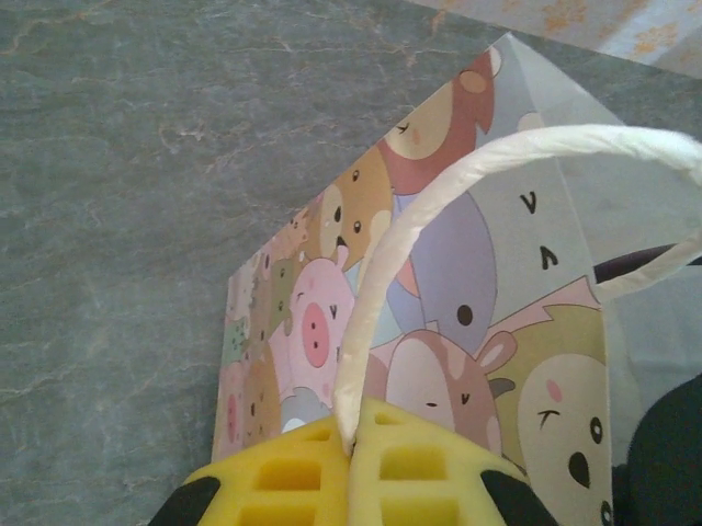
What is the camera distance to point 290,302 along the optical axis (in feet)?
0.65

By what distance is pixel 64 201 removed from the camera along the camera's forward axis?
13.24 inches

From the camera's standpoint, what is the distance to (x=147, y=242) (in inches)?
13.63

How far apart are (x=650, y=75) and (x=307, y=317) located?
0.67 m

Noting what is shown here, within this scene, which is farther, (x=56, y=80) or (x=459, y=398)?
(x=56, y=80)

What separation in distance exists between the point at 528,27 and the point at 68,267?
575 millimetres

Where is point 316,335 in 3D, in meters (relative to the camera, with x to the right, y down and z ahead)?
(-0.011, 0.028, 0.169)

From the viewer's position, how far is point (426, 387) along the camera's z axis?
0.397 ft

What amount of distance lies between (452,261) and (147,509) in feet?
0.99

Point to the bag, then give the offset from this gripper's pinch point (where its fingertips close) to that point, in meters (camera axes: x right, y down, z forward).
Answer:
[439, 273], offset (0.026, -0.032, 0.030)

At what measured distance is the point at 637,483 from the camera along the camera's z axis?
0.09 meters

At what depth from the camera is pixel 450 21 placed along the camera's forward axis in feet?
1.68

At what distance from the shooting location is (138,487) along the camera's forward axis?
0.30 meters

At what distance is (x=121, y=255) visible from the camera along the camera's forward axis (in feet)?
1.11

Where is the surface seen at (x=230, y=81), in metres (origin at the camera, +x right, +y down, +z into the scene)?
(-0.108, -0.172, 0.406)

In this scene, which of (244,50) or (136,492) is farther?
(244,50)

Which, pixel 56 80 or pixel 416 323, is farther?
pixel 56 80

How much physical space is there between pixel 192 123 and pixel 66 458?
0.920 feet
